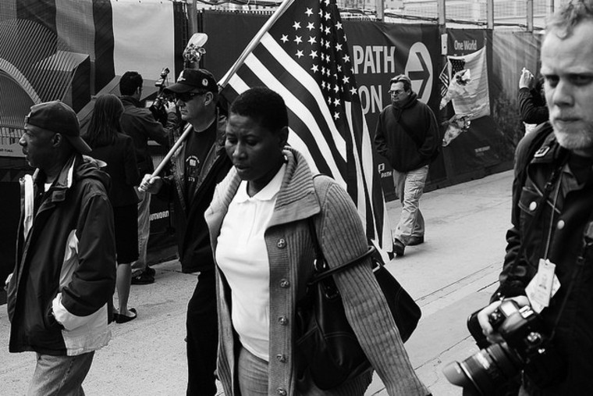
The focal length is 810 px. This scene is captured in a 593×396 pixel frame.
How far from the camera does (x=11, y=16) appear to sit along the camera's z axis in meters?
7.04

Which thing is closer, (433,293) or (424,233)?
(433,293)

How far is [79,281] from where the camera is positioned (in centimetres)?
350

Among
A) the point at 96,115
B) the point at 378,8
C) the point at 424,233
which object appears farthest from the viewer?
the point at 378,8

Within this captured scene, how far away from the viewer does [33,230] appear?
3611 millimetres

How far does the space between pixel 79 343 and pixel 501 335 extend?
2.16 metres

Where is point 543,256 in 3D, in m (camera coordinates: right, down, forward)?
(0.66, 0.16, 2.16)

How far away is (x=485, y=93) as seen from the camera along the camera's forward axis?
47.7 feet

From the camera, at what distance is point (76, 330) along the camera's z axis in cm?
359

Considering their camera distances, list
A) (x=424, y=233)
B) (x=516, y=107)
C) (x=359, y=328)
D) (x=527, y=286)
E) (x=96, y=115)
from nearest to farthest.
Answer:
1. (x=527, y=286)
2. (x=359, y=328)
3. (x=96, y=115)
4. (x=424, y=233)
5. (x=516, y=107)

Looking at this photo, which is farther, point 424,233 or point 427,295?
point 424,233

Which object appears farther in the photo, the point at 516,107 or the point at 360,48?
the point at 516,107

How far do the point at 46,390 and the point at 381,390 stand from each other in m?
2.32

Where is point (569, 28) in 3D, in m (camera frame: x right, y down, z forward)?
(0.68, -0.42, 2.02)

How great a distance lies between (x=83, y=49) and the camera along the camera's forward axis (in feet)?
25.2

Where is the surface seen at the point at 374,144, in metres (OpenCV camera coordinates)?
(0.98, -0.66, 10.09)

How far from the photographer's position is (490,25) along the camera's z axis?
15.1m

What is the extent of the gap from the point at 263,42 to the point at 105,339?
2.04 meters

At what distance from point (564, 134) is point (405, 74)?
34.2 feet

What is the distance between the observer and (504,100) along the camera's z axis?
15516 mm

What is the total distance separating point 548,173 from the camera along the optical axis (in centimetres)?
223

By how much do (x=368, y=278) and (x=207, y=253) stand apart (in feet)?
5.45

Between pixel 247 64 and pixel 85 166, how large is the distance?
55.4 inches
